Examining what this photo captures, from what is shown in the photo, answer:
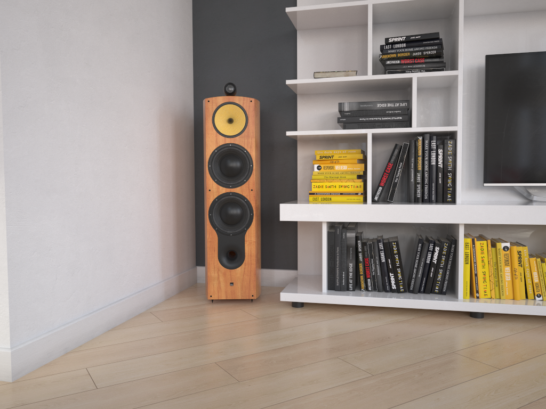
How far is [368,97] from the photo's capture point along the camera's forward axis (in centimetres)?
253

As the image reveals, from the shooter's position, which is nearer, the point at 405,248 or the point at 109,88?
the point at 109,88

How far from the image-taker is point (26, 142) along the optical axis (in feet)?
4.94

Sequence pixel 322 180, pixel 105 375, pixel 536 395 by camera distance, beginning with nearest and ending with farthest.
pixel 536 395
pixel 105 375
pixel 322 180

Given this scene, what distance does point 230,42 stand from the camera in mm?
2715

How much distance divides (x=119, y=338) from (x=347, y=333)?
89 centimetres

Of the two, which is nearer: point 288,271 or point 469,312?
point 469,312

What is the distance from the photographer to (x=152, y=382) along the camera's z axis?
1.43 meters

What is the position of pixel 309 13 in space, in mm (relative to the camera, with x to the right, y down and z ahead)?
(180, -943, 2326)

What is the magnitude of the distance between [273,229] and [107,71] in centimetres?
124

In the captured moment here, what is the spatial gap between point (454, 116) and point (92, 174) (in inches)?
64.7

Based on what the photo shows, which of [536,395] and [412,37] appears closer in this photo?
[536,395]

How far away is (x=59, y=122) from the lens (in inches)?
65.3

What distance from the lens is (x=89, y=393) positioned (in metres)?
1.36

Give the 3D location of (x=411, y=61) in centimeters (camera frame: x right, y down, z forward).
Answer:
(65, -67, 223)

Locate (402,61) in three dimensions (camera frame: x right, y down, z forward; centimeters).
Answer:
(61, -68, 224)

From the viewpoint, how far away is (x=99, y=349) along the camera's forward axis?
1.71m

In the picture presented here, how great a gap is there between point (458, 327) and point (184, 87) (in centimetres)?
186

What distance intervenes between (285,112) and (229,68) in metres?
0.42

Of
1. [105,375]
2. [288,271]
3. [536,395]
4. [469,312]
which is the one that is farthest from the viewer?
[288,271]

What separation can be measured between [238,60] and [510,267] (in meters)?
1.78

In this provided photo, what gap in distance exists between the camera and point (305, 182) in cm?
263

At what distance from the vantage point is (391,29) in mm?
2483
